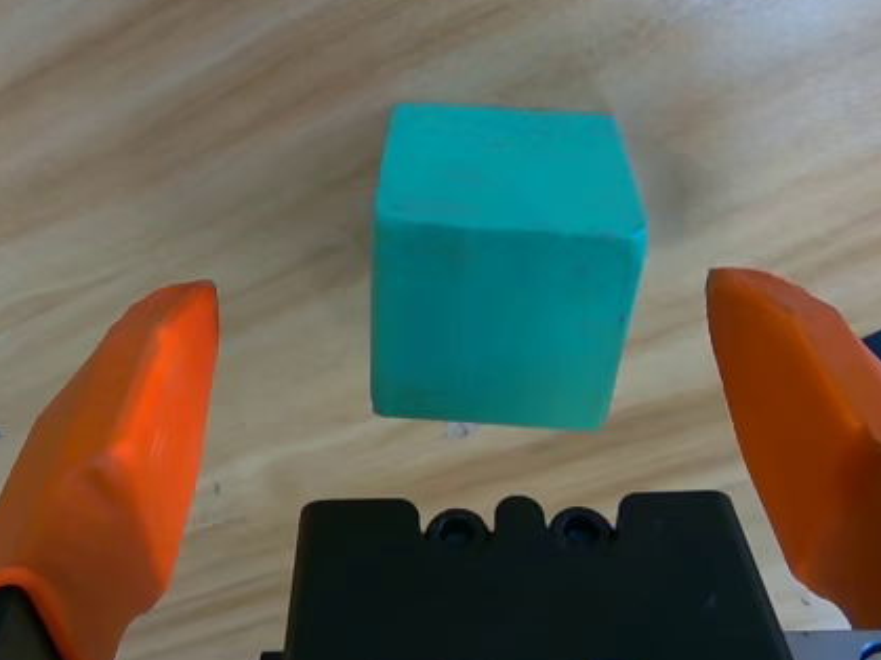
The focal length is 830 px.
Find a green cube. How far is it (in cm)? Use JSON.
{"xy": [501, 265], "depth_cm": 12.1}
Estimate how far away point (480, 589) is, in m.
0.067
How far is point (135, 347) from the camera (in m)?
0.113
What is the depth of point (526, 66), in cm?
14.6
